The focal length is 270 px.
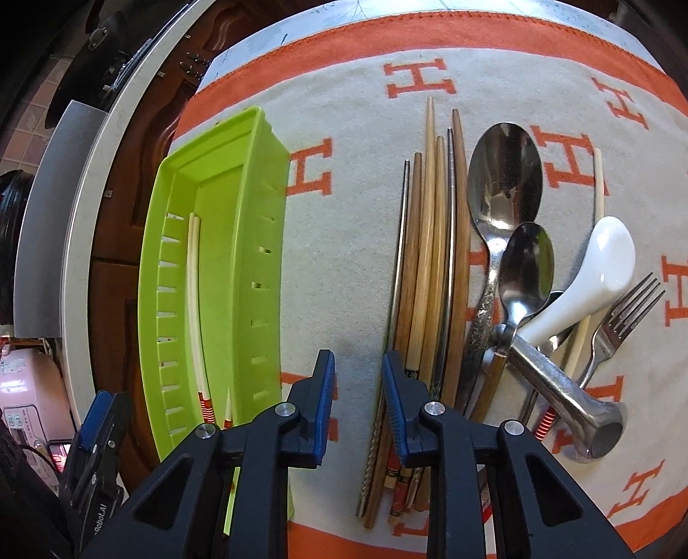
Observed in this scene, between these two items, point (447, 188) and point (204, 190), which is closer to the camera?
point (447, 188)

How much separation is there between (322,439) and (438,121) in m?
0.17

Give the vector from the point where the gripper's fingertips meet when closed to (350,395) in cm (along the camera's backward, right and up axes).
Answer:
(-1.2, -0.4, -1.9)

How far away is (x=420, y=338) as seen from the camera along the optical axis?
0.12 metres

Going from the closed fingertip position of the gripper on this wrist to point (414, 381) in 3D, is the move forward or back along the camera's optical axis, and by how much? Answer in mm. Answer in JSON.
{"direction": "back", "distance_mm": 33}

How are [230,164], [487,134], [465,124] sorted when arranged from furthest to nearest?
[230,164]
[465,124]
[487,134]

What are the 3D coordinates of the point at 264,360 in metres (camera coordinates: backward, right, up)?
(-0.142, -0.052, -0.037)

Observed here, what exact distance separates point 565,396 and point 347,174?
0.545 feet

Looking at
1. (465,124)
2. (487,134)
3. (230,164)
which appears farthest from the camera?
(230,164)

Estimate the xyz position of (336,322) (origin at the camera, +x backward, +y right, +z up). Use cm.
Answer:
(-14.6, -1.1, -1.5)

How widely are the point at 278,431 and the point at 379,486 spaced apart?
4.06 inches

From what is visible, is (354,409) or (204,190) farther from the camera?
(204,190)

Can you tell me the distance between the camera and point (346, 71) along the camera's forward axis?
152 millimetres

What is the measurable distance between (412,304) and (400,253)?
0.03 m

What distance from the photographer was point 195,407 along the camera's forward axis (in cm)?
18.5

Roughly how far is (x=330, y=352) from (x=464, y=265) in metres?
0.07

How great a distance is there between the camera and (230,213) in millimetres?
176

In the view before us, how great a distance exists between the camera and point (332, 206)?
0.490ft

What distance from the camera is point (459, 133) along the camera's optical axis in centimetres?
12.3

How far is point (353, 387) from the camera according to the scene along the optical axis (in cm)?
14.1

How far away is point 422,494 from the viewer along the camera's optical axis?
0.387 ft

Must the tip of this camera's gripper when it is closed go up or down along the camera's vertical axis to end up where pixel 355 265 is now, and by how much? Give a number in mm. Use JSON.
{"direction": "up", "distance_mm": 53}

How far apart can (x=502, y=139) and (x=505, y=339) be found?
0.311 feet

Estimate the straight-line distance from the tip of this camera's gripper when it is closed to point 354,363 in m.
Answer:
0.01

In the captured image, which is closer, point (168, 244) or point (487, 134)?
point (487, 134)

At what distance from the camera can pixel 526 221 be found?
0.335ft

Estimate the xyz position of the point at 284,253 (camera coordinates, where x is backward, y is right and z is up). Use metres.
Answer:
(-0.159, -0.044, 0.026)
